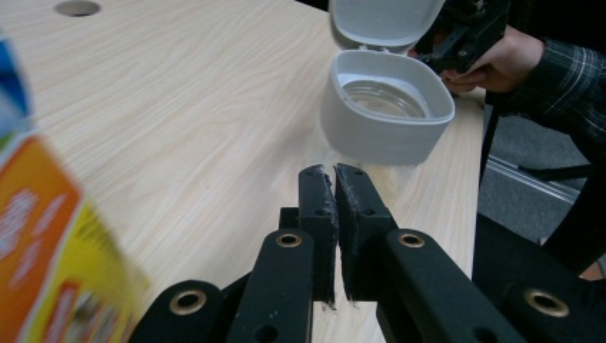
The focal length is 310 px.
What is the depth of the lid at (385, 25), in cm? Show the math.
Physical size ≈ 6.7 cm
Edge pixels: (333, 25), (429, 25)
Apparent size = 429 - 333 = 96 px
Depth = focal length · physical size / apparent size = 310 · 6.7 / 96 = 21.6 cm
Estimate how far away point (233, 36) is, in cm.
40.8
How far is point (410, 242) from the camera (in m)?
0.073
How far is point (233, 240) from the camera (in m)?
0.218
